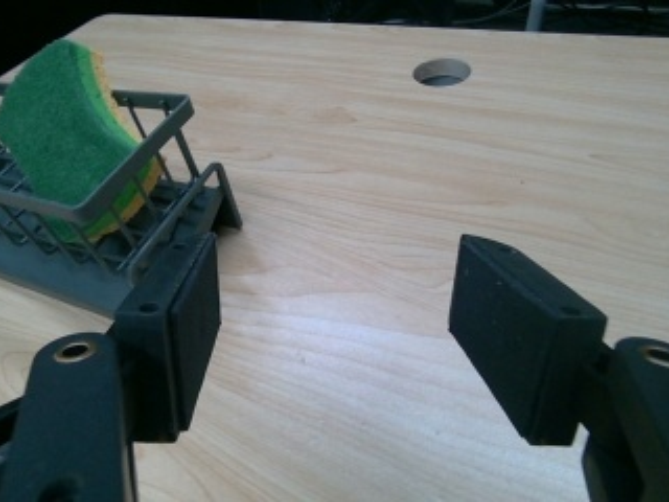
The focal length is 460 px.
Give me the range from the camera to the spot at column 224, row 212.
1) 302mm 2) 192mm 3) 77mm 4) 122mm
Answer: 1
Let me know the depth of the spot at column 561, row 220.
1) 59mm 2) 27mm 3) 130mm 4) 285mm
Answer: 4
Tell me how far into the scene the sponge at column 70, row 130 sits, measured from the camera.
1) 228mm 2) 113mm
Answer: 1
When you look at this photo, can you tell me which of the two, the spot at column 329, row 388 or the spot at column 118, row 346, is positioned farther away from the camera that took it?
1) the spot at column 118, row 346 2) the spot at column 329, row 388
Answer: 2
